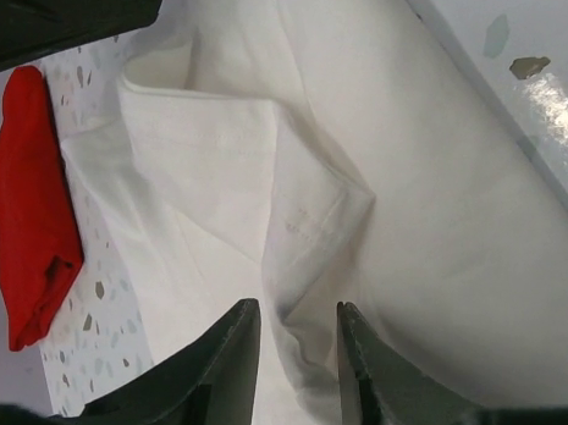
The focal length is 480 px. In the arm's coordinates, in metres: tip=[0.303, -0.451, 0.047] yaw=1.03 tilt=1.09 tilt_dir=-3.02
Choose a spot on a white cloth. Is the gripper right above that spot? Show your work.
White cloth: at (233, 182)
Spot straight below the gripper: (331, 304)
Error right in the picture ≈ -0.052 m
Error up in the picture ≈ 0.041 m
Picture right, in the arm's axes = (cos(yaw), sin(yaw)) = (cos(1.03), sin(1.03)) = (0.515, 0.857)
Picture up, in the arm's axes = (-sin(yaw), cos(yaw)) = (-0.857, 0.515)
Move = error right × picture right + error up × picture up = -0.052 × (0.515, 0.857) + 0.041 × (-0.857, 0.515) = (-0.062, -0.023) m
Goal = tip + move = (0.303, -0.451) + (-0.062, -0.023) = (0.241, -0.474) m
Distance to move = √((-0.062)² + (-0.023)²) = 0.066 m
Lined up (within 0.02 m)? 0.066 ≥ 0.02, so no
